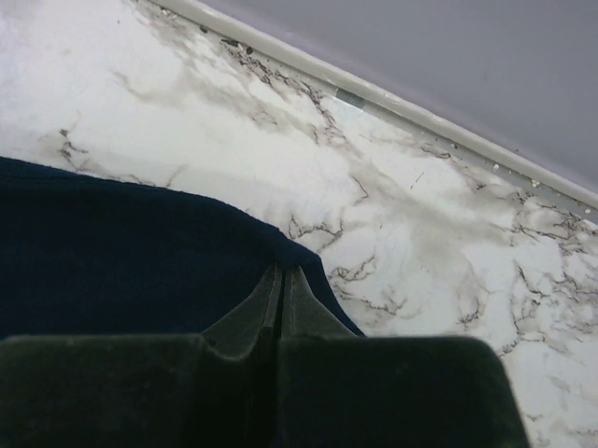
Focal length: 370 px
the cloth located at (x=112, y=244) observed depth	161mm
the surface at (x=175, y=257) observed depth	165mm
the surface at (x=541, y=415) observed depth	224mm
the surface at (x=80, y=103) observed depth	165mm
